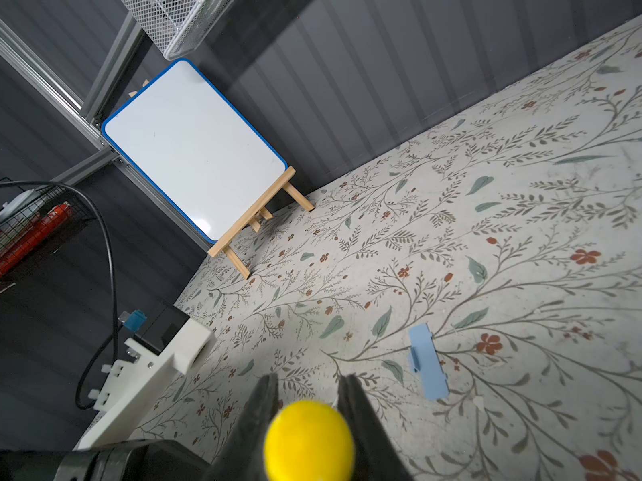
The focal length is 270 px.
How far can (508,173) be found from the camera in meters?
0.323

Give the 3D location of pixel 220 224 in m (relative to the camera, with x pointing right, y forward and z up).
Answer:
(-0.196, 0.518, 0.029)

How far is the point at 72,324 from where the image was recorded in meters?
0.593

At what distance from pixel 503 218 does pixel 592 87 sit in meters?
0.215

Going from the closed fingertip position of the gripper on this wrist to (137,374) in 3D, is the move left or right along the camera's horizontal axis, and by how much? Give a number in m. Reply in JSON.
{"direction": "left", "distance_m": 0.121}

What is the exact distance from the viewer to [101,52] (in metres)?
0.606

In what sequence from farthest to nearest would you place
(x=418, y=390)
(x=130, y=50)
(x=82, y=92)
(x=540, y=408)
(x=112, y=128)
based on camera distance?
(x=82, y=92) > (x=130, y=50) > (x=112, y=128) > (x=418, y=390) > (x=540, y=408)

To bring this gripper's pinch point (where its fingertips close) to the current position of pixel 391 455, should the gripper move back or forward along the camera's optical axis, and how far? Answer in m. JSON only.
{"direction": "back", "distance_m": 0.038}

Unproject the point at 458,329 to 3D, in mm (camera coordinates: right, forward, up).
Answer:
(116, 234, -70)

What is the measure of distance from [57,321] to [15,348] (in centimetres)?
7.2

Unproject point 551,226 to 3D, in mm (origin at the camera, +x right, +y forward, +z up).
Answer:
(205, 248, 12)

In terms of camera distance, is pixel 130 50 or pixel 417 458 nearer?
pixel 417 458

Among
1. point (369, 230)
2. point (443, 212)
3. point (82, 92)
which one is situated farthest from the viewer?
point (82, 92)

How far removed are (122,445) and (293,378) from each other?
0.594 feet

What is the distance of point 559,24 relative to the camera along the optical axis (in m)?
0.384

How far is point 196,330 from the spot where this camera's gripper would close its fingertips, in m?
0.128

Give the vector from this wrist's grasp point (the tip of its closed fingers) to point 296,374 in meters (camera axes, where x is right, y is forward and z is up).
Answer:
(-0.026, 0.209, -0.092)

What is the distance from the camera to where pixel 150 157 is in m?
0.504

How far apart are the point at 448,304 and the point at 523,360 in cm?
7.0

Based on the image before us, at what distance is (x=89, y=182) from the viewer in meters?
0.698

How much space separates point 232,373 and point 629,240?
42.6 cm

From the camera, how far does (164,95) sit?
1.691 ft

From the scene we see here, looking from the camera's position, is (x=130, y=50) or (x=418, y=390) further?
(x=130, y=50)

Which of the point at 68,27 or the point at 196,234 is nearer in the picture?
the point at 68,27

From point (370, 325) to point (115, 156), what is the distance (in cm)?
83.9

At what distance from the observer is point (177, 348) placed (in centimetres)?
18.2

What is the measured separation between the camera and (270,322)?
1.334ft
